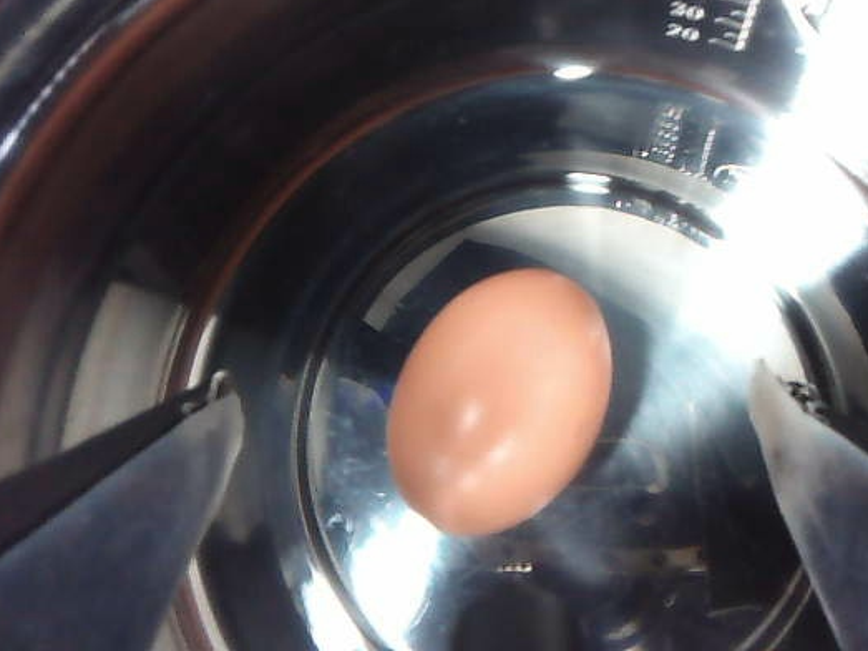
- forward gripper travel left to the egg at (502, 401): 0.6 cm
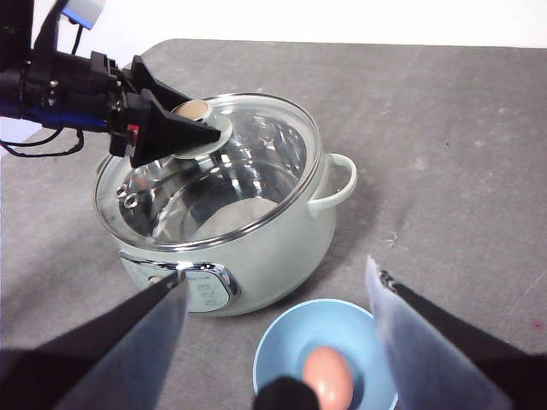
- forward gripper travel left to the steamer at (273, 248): 19.5 cm
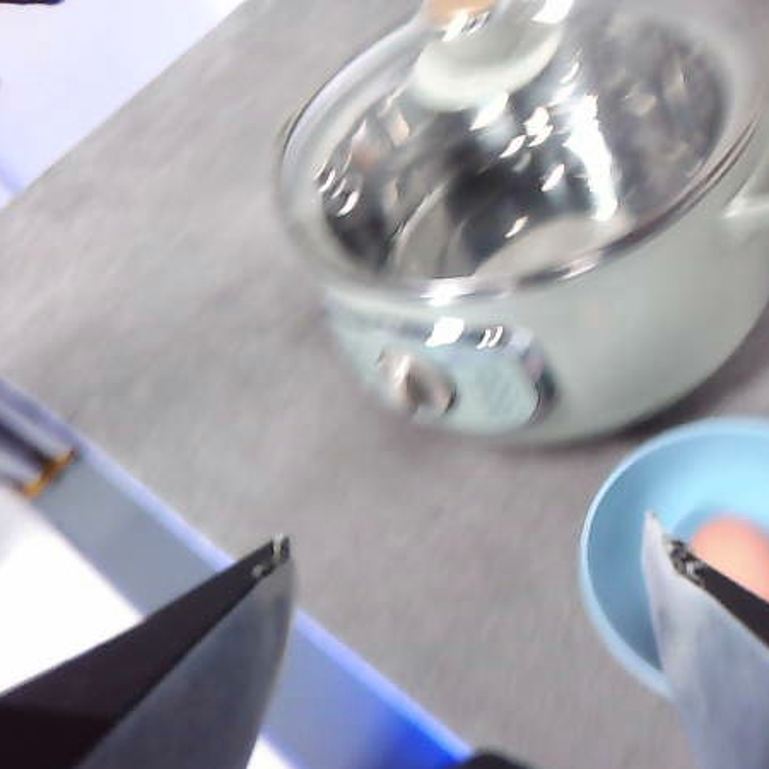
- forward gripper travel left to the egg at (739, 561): 15.5 cm
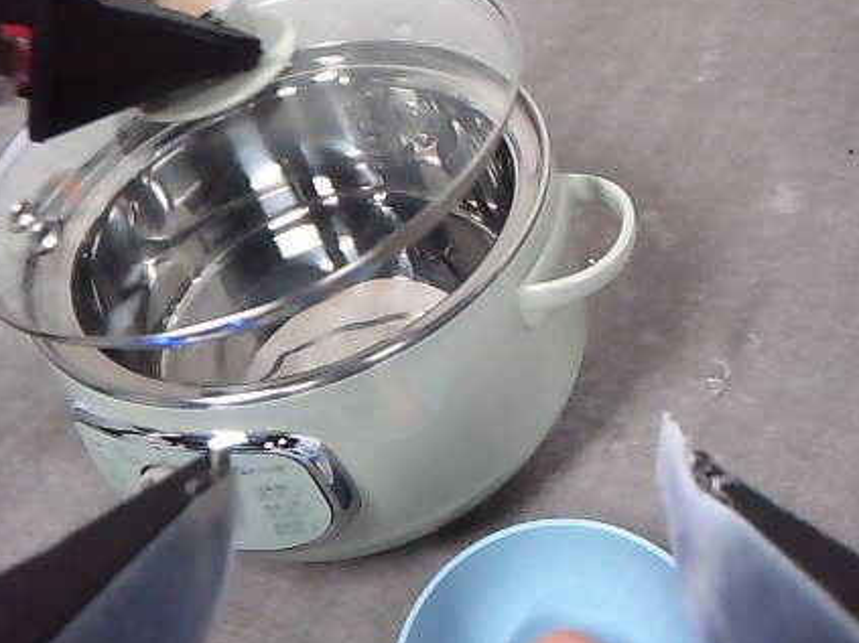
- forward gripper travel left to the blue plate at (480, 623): 17.3 cm
